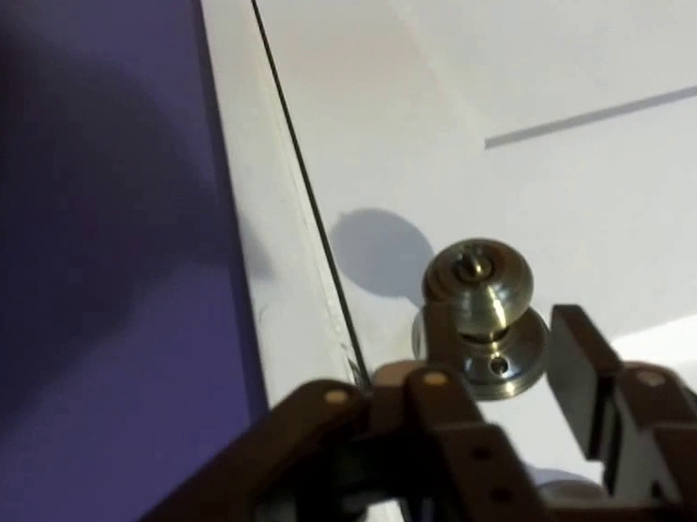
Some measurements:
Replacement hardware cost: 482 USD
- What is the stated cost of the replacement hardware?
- 482 USD
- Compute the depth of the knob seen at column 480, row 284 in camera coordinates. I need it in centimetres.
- Somewhere near 30.2 cm.
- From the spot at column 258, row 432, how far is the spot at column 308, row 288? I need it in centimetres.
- My estimate is 26.6 cm.
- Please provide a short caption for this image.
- Robotic gripper approaching a metal doorknob
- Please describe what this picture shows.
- A dark gripper is positioned near a shiny metal knob on a white door, beside a white frame and a purple wall.
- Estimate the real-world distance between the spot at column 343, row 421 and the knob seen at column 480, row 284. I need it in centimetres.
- About 19.9 cm, straight-line.
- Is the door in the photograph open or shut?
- The door appears to be shut.
